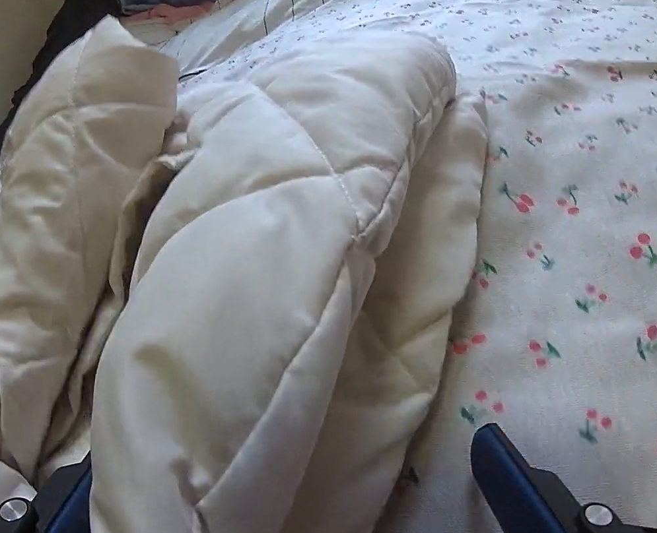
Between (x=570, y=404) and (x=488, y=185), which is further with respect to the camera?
(x=488, y=185)

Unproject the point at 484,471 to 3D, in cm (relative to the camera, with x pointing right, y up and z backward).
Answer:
(4.4, -5.5, -9.6)

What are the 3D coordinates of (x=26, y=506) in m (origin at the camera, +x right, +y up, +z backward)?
(-0.064, -0.049, -0.057)

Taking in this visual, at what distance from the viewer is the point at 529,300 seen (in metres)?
0.141

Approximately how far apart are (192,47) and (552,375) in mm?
846

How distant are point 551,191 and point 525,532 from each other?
0.150 metres

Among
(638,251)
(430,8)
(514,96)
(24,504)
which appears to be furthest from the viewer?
(430,8)

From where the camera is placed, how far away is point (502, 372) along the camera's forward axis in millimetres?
128

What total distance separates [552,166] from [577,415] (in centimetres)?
12.4

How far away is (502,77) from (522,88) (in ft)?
0.113

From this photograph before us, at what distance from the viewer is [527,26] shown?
0.302 m

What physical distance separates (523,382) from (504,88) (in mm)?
189

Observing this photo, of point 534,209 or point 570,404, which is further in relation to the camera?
point 534,209

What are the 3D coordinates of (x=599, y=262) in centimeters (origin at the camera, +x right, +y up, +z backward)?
(11.1, 0.5, -14.1)

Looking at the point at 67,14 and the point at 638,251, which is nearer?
the point at 638,251

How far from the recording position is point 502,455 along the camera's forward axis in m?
0.088

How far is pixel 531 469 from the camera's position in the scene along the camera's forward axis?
0.263ft

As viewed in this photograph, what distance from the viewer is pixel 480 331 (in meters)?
0.141

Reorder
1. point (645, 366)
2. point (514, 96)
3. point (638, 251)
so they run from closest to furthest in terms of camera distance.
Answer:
point (645, 366) < point (638, 251) < point (514, 96)

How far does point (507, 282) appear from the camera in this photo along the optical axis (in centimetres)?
15.0

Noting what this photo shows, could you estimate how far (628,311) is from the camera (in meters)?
0.124

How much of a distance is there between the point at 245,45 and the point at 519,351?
2.257ft

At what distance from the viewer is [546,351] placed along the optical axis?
0.127 meters
